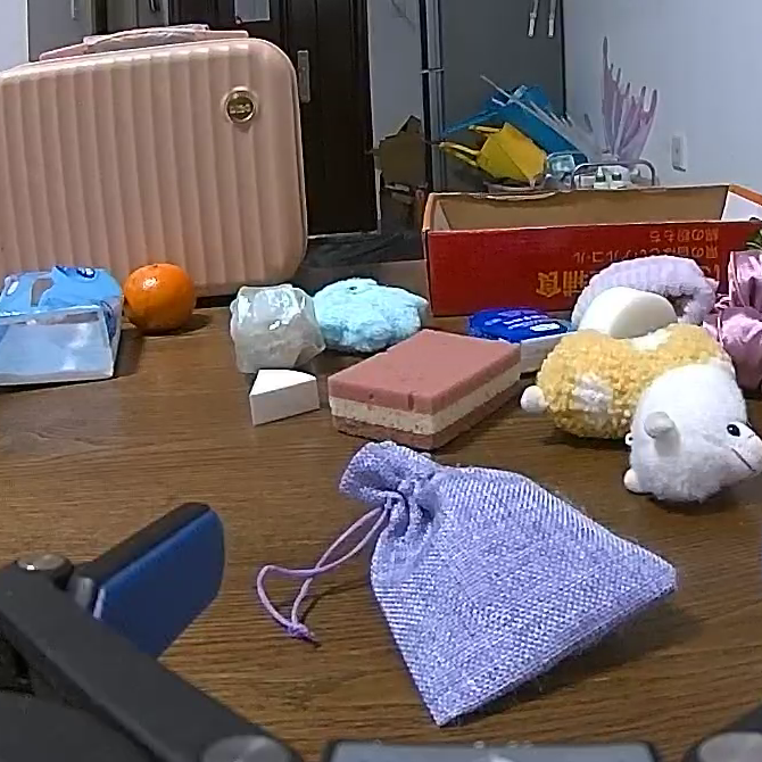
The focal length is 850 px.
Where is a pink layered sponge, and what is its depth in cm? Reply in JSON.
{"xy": [422, 392], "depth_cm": 44.2}
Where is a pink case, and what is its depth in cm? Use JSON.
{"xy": [118, 160], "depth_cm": 69.2}
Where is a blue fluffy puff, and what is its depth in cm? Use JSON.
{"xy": [365, 315], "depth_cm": 60.0}
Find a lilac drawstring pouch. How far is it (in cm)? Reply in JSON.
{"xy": [491, 577], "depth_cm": 27.4}
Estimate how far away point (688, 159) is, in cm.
215.3
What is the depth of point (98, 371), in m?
0.558
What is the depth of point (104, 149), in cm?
68.6
